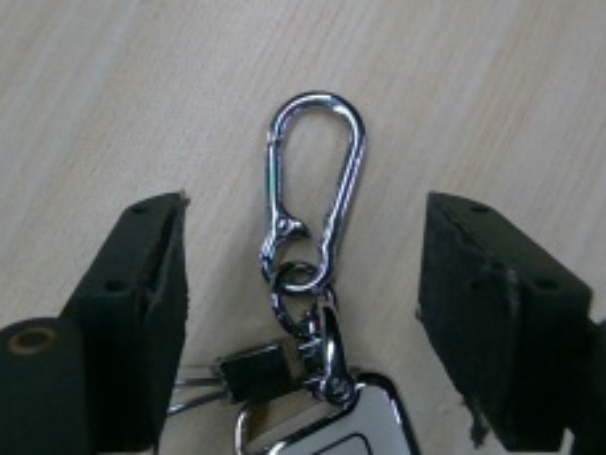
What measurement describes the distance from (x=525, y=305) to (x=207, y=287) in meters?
0.08

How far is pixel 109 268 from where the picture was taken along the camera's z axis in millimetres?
76

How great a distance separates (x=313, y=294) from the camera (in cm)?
12.6

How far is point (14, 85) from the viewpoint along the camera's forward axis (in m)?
0.14

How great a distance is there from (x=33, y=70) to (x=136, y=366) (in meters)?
0.10

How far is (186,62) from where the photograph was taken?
135 millimetres

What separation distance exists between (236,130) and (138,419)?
0.253 feet

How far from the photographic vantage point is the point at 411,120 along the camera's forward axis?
134 millimetres

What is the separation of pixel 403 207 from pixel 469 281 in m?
0.05

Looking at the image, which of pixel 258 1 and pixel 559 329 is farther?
pixel 258 1

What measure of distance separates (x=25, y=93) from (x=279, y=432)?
99 mm

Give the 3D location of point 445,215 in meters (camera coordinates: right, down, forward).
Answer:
(0.023, -0.002, 0.095)

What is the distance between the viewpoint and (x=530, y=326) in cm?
7.3

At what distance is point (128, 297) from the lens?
0.07m

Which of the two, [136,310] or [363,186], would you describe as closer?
[136,310]

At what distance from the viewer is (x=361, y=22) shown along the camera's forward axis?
0.14 metres

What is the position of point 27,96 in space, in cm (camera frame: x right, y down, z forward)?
(-6.8, -3.2, 13.5)

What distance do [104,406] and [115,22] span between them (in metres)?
0.10

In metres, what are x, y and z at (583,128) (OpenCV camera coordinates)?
(0.063, -0.023, 0.133)

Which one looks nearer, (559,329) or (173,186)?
(559,329)

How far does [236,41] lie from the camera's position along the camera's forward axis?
13.5 cm
